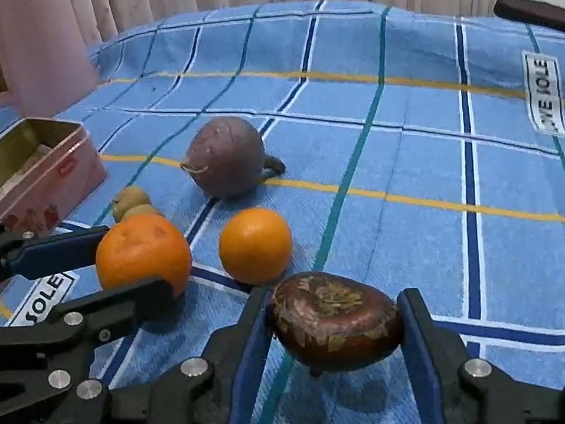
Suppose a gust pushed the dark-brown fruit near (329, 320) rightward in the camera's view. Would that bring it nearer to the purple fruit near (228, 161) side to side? no
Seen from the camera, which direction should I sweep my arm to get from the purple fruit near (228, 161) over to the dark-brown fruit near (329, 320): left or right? right
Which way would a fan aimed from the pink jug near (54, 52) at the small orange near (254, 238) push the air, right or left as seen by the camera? right
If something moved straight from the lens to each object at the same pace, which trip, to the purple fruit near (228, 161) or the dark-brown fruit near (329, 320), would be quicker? the dark-brown fruit
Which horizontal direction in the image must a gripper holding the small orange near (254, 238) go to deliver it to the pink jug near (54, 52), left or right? left
